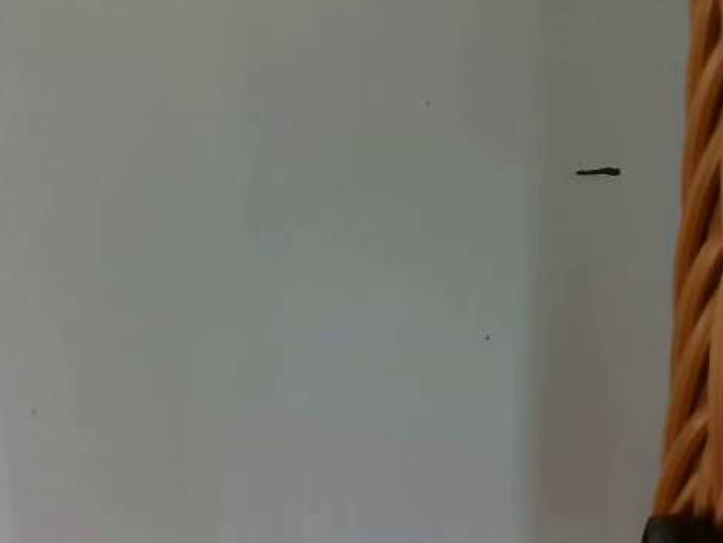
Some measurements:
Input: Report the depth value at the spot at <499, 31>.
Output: It's about 0.251 m away.
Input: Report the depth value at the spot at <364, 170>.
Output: It's about 0.245 m away.
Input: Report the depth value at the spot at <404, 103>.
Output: It's about 0.246 m away.
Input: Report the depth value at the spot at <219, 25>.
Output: It's about 0.227 m away.
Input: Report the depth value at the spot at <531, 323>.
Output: It's about 0.269 m away.
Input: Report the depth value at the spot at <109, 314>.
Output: It's about 0.229 m away.
